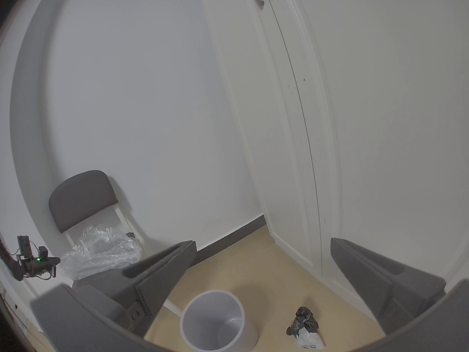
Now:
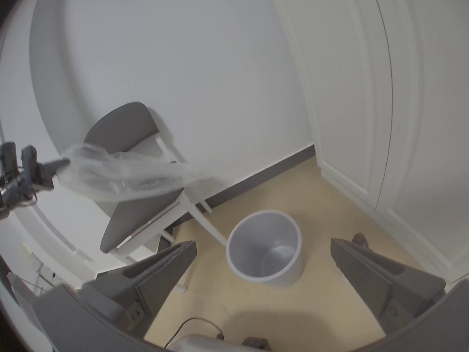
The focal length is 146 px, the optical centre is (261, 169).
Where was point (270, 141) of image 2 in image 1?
[224, 213]
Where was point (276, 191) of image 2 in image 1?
[232, 261]
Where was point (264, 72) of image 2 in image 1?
[218, 150]
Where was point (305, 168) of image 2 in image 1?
[260, 235]
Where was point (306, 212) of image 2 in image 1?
[260, 283]
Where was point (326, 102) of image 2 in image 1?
[268, 188]
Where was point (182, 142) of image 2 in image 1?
[139, 213]
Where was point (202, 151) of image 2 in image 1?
[159, 222]
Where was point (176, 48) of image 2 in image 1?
[138, 123]
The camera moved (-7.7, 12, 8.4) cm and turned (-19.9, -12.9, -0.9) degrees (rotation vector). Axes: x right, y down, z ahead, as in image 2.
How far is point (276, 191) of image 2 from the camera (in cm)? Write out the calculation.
Match in image 1: (232, 261)
Lens distortion: too large to triangulate
Estimated depth ~ 88.8 cm
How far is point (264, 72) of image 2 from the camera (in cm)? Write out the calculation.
Match in image 1: (218, 150)
Lens distortion: too large to triangulate
Estimated depth ~ 67.7 cm
